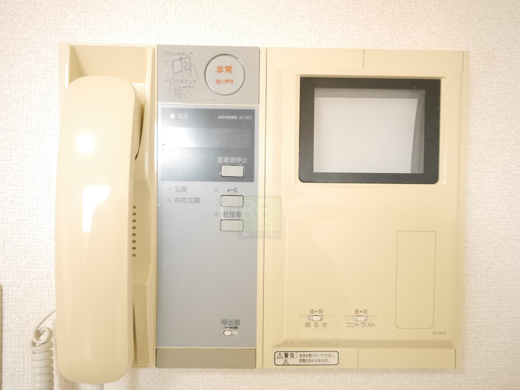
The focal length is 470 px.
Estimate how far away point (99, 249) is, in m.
0.295
